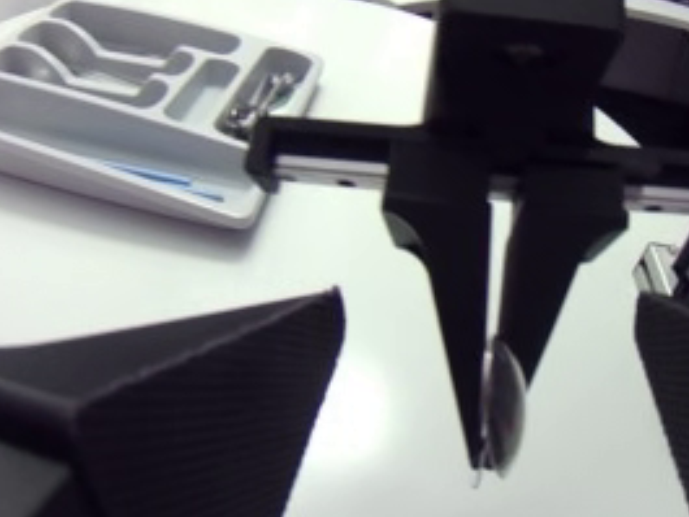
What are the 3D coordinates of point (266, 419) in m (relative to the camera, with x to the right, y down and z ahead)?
(-0.012, 0.023, 0.083)

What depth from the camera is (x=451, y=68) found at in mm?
143

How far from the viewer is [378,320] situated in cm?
42.7

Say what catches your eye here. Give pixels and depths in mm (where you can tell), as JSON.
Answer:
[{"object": "grey drawer organizer", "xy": [74, 131], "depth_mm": 519}, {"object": "metal spoon", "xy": [503, 419]}]

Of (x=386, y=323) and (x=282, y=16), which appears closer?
(x=386, y=323)

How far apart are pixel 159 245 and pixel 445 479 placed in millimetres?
274

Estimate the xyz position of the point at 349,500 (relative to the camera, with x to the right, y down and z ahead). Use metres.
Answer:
(-0.003, 0.142, 0.328)

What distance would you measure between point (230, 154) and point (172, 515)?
0.464m

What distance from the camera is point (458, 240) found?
15.6 centimetres

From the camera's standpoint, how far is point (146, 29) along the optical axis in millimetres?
643

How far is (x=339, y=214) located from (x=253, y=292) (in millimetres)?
114

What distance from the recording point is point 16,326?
1.253ft

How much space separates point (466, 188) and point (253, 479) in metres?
0.104

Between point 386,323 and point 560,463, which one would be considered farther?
point 386,323

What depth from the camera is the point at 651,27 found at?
6.252ft

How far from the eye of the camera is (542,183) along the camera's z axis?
0.159m

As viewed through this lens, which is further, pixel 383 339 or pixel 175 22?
pixel 175 22

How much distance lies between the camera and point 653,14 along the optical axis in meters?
1.098
